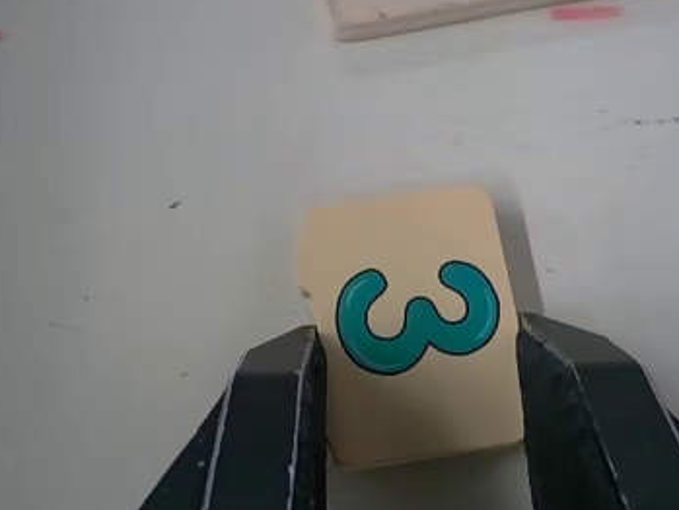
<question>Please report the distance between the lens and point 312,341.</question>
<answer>96 mm.</answer>
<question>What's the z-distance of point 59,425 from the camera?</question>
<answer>103 mm.</answer>
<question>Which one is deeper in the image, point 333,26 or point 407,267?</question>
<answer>Point 333,26.</answer>
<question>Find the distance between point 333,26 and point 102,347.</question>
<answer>63 mm.</answer>
